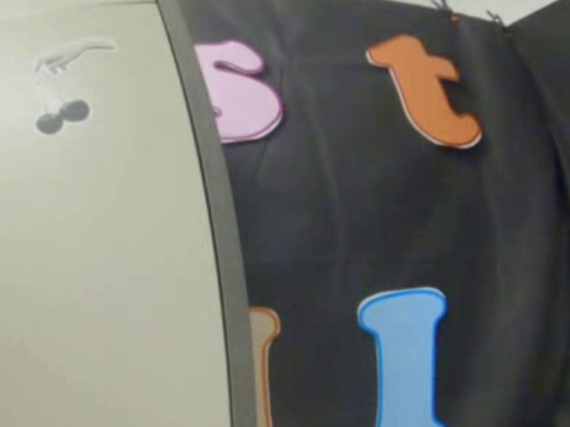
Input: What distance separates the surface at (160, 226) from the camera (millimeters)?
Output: 292 mm
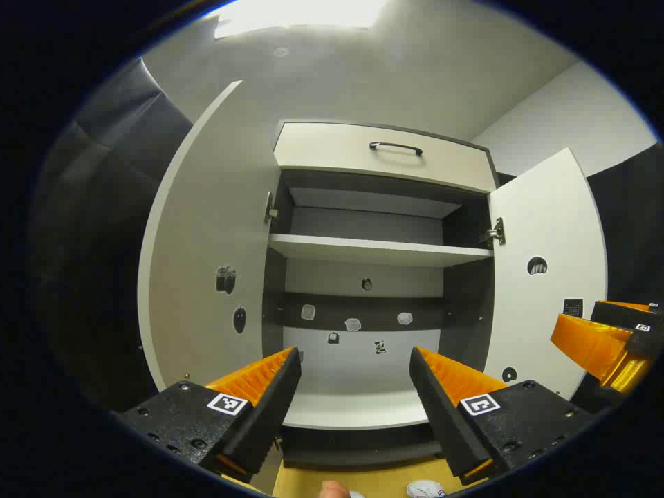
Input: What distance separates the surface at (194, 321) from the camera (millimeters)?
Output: 146 mm
